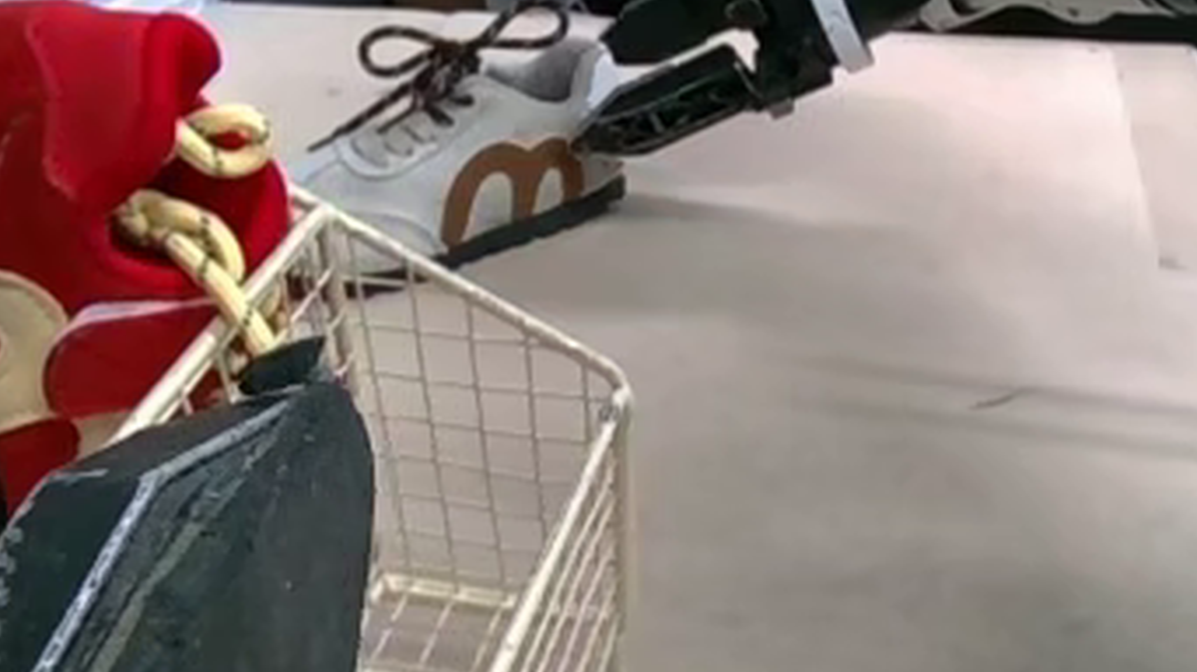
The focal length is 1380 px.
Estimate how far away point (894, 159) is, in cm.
59.5
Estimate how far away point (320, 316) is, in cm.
30.6
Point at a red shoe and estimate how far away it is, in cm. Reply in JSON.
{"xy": [43, 243], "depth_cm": 23.4}
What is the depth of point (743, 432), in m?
0.448
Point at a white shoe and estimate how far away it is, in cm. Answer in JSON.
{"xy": [463, 169], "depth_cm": 51.0}
